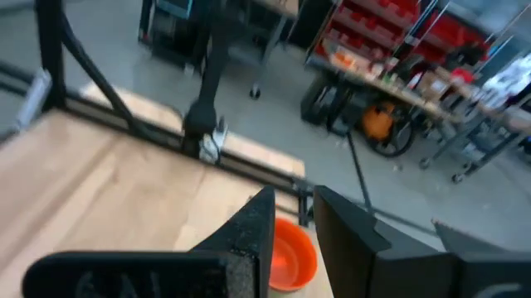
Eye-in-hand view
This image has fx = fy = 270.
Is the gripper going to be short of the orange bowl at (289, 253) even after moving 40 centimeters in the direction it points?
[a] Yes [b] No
[b] No
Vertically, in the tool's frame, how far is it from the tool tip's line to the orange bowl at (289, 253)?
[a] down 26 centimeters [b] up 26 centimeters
[a] down 26 centimeters
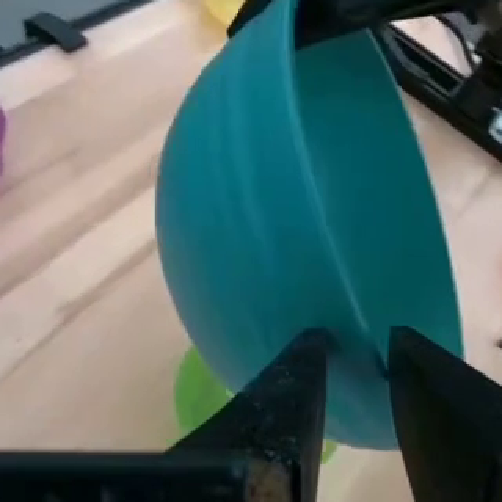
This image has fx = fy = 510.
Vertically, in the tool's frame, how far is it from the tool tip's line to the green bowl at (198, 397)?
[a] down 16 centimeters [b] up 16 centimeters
[a] down 16 centimeters
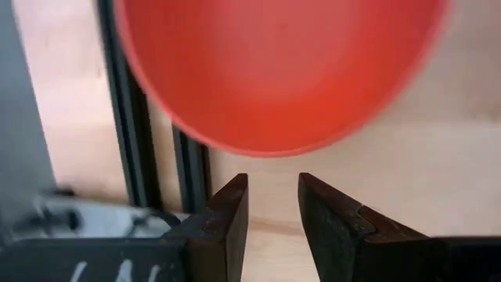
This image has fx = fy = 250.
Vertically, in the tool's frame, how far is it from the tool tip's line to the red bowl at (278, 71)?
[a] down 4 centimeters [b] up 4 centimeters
[b] up 4 centimeters
